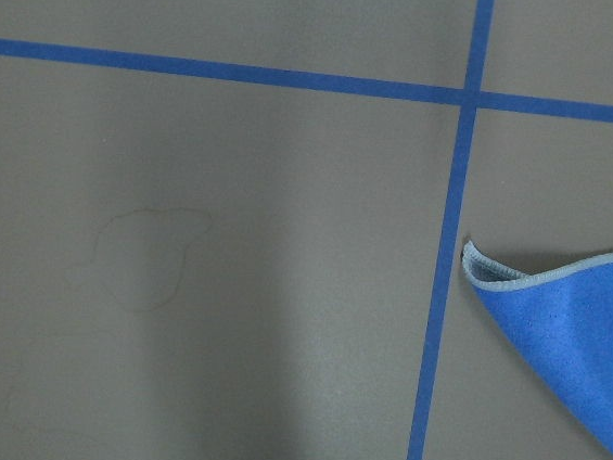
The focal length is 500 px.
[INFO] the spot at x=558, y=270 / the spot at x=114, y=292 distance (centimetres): 28.2
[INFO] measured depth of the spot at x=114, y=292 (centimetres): 33.4
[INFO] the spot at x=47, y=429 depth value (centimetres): 34.8
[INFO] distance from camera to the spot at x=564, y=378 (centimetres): 30.5
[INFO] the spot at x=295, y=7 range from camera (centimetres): 30.8
